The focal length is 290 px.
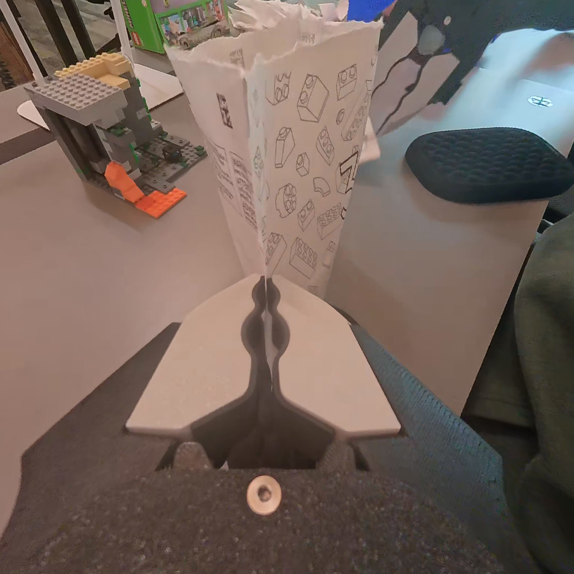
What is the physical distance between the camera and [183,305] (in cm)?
24.7

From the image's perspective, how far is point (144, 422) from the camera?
0.199 feet

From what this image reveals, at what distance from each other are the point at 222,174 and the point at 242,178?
1.6 centimetres

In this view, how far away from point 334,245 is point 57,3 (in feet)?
14.208

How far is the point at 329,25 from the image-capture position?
0.101m

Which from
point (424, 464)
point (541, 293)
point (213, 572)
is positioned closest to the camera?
point (213, 572)

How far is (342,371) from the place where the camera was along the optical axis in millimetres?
79

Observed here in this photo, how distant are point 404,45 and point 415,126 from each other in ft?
0.514

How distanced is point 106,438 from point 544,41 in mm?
1032

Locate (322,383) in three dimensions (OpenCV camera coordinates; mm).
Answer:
(9, 25, 75)

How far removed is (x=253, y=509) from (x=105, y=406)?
42 mm

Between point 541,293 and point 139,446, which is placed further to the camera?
point 541,293

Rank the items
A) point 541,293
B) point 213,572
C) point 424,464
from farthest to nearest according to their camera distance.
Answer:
point 541,293 > point 424,464 > point 213,572

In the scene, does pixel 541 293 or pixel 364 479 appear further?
pixel 541 293

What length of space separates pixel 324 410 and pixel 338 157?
11.4cm

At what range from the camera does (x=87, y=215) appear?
302mm

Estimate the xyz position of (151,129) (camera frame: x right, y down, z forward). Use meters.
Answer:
(-0.181, -0.209, 0.377)

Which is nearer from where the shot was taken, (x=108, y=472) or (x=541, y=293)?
(x=108, y=472)

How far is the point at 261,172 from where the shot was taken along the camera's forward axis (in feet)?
0.344

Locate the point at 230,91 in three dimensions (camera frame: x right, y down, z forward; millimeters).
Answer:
(-17, -58, 87)

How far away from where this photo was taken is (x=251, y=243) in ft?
0.434

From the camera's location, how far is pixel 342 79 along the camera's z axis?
114 mm

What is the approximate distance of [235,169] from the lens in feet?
0.354
